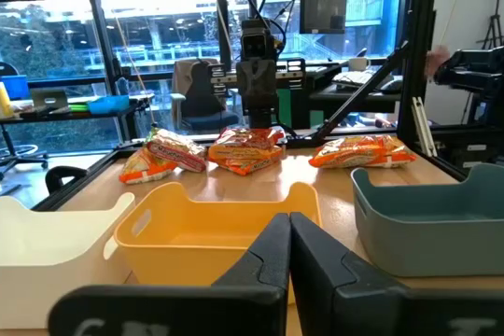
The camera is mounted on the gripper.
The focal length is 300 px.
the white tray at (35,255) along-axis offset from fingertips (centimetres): 22.1
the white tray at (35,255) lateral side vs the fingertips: left
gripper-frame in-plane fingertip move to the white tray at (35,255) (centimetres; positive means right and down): [-29.3, 17.3]
